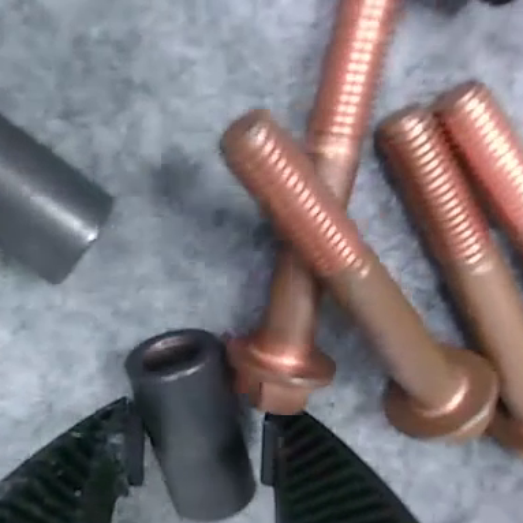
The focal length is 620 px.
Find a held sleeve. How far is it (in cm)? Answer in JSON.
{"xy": [191, 425], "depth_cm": 12.3}
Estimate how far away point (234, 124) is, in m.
0.10
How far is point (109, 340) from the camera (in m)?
0.12
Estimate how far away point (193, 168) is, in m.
0.11
